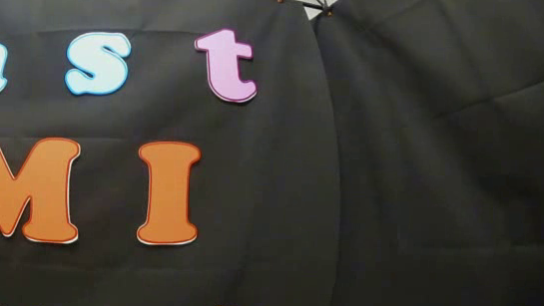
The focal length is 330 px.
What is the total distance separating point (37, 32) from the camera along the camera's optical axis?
734 mm

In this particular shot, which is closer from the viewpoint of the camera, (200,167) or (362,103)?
(200,167)

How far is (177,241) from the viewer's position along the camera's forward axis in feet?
2.62

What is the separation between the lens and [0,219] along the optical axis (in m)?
0.58

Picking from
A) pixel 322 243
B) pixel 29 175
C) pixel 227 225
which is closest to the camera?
pixel 29 175

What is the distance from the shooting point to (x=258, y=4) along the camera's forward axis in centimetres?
112.4

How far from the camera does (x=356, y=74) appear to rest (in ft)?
3.57

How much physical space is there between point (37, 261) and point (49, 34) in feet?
2.58

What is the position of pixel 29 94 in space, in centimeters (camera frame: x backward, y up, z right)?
(-68.9, 20.7, -64.9)

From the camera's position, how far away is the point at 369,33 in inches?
41.51

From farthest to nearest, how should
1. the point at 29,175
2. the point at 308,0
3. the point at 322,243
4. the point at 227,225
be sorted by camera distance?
1. the point at 308,0
2. the point at 322,243
3. the point at 227,225
4. the point at 29,175

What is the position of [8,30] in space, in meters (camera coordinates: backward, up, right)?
(-0.691, 0.484, -0.766)

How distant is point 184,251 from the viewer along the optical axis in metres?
0.80

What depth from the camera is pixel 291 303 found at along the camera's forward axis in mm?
913

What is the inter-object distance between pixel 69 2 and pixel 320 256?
1246 mm

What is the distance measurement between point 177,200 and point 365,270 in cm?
62.9

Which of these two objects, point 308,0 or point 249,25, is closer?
point 249,25

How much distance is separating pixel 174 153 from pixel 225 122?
18.8 centimetres

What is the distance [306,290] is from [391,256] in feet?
0.97

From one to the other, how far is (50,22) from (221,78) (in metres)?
0.59

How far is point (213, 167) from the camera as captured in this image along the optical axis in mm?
883

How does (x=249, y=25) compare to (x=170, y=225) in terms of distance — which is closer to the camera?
(x=170, y=225)

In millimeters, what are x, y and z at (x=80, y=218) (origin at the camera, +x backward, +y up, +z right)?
(-697, -195, -481)
